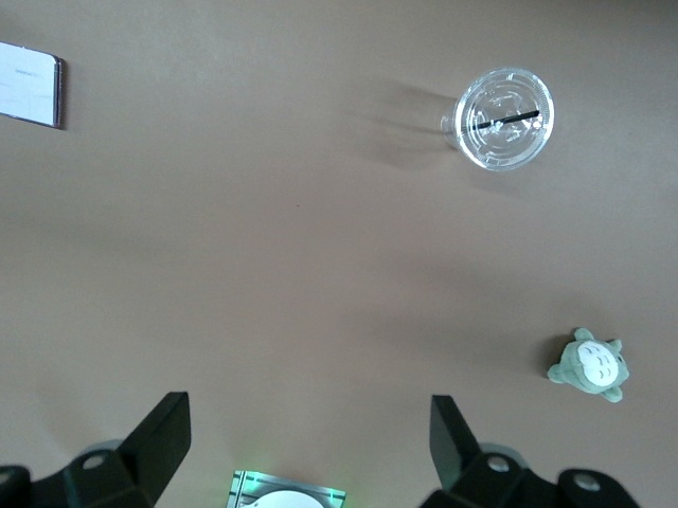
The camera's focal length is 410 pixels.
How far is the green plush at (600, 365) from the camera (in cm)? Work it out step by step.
Real size ≈ 10.0 cm
Edges: (563, 353), (628, 375)
Apparent size = sqrt((628 - 563)^2 + (375 - 353)^2) = 69 px
Distance from the camera = focal length * real size / apparent size = 410 * 10.0 / 69 = 59.4 cm
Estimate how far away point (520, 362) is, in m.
0.641
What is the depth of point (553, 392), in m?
0.656
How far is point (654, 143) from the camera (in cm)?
54.7
